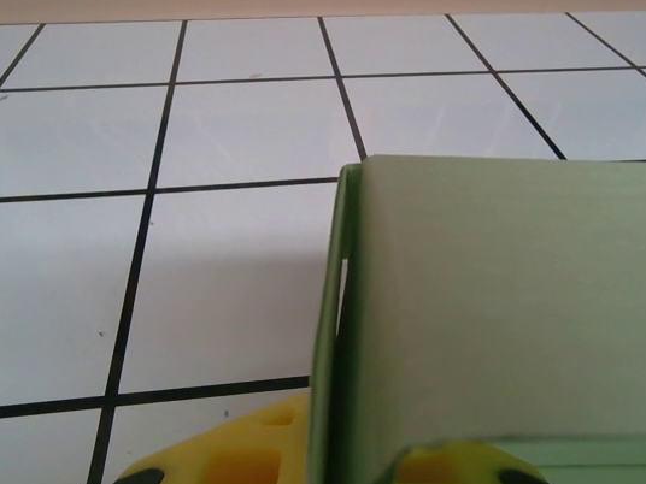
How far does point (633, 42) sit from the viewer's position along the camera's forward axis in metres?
0.342

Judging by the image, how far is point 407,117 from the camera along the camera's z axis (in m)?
0.261

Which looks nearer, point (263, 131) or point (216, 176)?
point (216, 176)

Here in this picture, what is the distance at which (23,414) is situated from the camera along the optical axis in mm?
139

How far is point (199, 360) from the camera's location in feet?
0.502

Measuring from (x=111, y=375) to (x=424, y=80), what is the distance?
0.239 meters

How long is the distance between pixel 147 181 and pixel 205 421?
0.121 metres

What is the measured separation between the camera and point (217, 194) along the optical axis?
21.1cm

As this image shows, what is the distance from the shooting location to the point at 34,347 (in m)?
0.155

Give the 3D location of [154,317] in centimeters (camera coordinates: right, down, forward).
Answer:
(-5.8, 2.6, 16.4)

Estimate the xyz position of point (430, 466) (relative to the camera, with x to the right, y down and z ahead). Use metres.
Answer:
(0.016, 0.033, 0.069)

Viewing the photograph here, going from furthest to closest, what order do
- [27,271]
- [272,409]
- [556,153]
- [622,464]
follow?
[556,153] > [27,271] > [622,464] > [272,409]

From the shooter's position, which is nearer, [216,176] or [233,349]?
[233,349]

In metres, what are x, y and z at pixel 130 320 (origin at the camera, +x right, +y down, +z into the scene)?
(-0.066, 0.027, 0.164)

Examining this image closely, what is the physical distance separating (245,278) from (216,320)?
0.068ft

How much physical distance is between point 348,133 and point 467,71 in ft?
0.354

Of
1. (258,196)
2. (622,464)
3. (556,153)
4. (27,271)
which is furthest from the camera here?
(556,153)

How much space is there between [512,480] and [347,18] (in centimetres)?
35.9

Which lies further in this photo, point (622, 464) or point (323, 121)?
point (323, 121)

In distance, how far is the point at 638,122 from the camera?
263mm

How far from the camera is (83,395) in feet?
0.472

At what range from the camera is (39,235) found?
0.191m

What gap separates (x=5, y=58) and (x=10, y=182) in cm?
13.7
